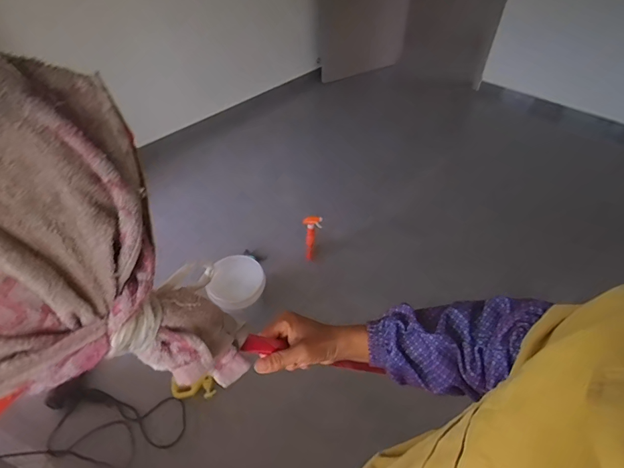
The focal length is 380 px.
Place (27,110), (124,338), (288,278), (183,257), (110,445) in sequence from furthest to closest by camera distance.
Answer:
(183,257)
(288,278)
(110,445)
(124,338)
(27,110)

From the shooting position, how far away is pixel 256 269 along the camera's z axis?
167.2 cm

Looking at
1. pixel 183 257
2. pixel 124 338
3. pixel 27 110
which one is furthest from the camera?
pixel 183 257

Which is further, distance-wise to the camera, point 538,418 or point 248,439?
point 248,439

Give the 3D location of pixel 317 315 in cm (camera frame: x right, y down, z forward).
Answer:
(2.9, 41.8, 196.0)

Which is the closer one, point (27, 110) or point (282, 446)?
point (27, 110)

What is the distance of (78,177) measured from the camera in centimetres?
23.8

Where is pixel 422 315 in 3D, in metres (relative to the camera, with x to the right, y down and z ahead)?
(0.139, 0.104, 0.486)

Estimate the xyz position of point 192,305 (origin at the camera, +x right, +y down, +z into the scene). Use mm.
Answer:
(-107, 64, 344)

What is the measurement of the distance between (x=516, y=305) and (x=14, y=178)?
46.2cm

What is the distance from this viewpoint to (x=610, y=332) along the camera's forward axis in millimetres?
218

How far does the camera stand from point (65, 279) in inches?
10.21

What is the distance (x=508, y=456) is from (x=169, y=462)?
137.6cm

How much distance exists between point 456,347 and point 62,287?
38.9cm

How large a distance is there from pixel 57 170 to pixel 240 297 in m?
1.39

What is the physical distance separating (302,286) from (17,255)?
173.8 cm

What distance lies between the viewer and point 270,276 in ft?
6.36

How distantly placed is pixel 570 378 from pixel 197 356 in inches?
10.86

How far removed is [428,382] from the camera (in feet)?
1.51

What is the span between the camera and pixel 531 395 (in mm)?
233

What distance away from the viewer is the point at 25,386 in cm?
26.9

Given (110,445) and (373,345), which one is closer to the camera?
(373,345)

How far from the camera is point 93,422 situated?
53.95 inches
